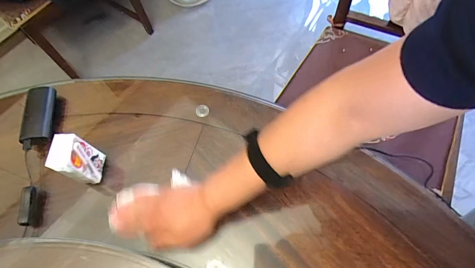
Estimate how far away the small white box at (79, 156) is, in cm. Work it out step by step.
Endpoints: (50, 146), (103, 168)
Physical size ≈ 9.0 cm
Size in the image = √((103 − 50)² + (168 − 146)²) = 57 px
Focal length ≈ 310 px
Distance = focal length × physical size ÷ size in the image = 310 × 9.0 ÷ 57 = 48.9 cm
